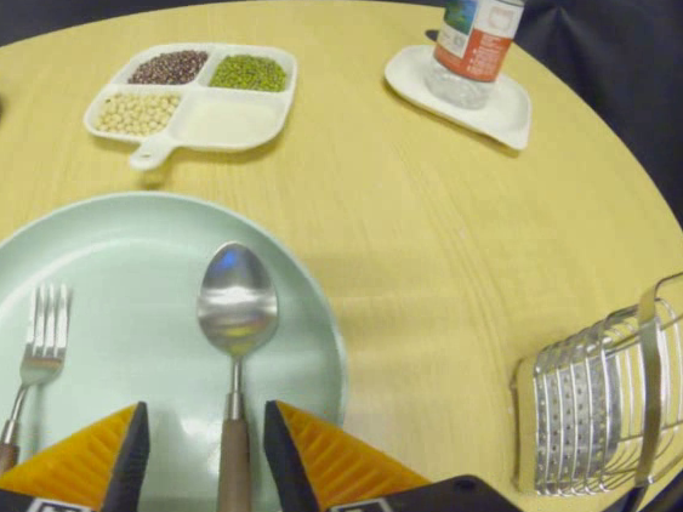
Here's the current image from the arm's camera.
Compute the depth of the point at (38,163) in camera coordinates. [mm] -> The depth is 226 millimeters.
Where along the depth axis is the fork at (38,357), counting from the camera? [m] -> I'd estimate 0.148 meters.
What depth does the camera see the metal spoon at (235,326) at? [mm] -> The depth is 174 millimeters.
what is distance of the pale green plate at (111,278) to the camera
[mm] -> Looks like 182 millimeters.
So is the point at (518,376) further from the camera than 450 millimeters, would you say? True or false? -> False
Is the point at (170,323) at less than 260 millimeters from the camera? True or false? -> True
